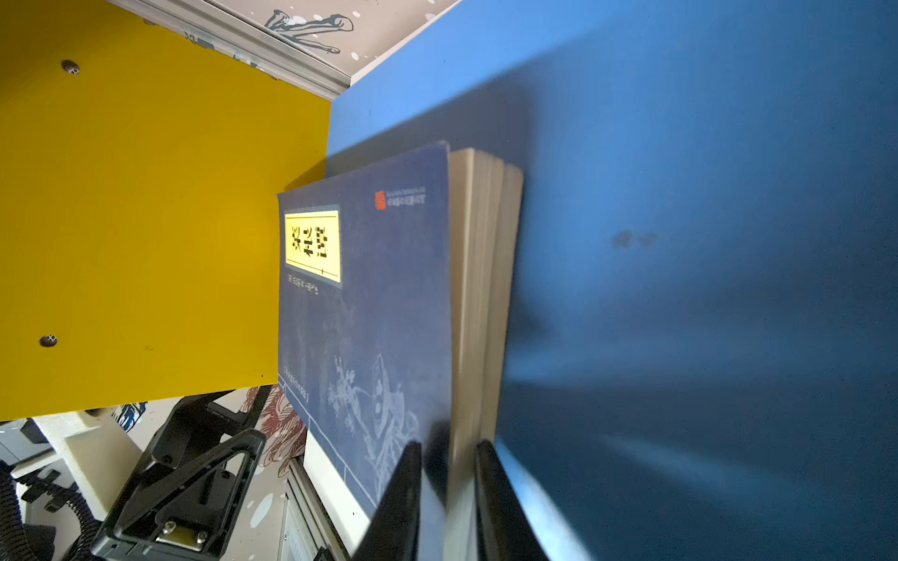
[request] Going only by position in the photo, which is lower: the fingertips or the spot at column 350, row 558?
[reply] the spot at column 350, row 558
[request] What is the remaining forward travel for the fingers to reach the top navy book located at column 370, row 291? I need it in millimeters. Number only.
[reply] 42
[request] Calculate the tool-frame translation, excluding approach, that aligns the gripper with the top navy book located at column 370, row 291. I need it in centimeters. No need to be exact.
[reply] left 3, then up 3
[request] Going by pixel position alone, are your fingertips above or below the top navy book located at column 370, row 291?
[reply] below
